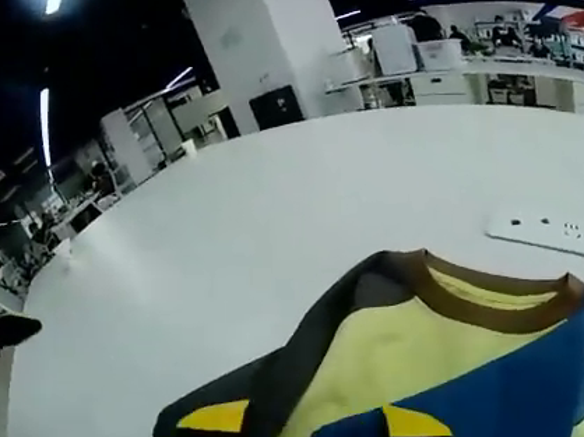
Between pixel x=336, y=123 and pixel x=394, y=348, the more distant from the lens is pixel x=336, y=123.
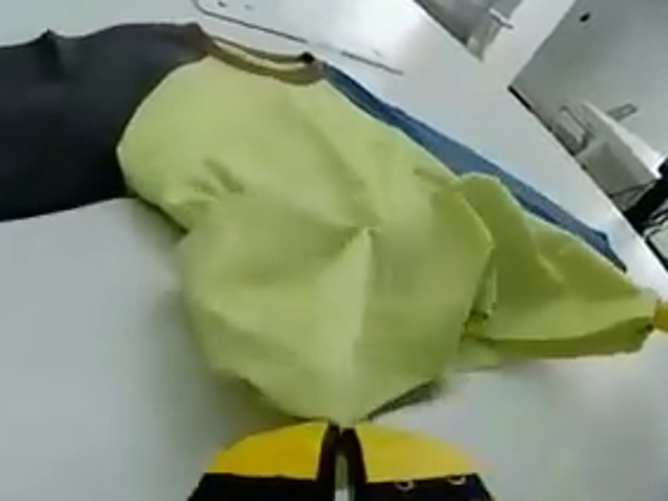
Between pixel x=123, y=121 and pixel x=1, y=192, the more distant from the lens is pixel x=123, y=121.
